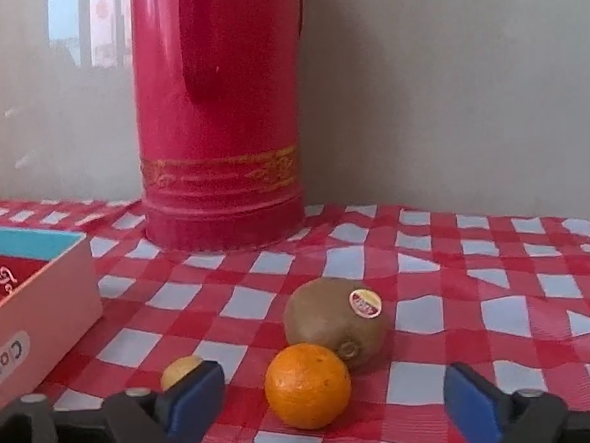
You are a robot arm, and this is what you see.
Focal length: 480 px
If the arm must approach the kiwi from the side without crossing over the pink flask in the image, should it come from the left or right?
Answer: right
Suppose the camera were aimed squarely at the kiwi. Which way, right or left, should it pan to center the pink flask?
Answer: left
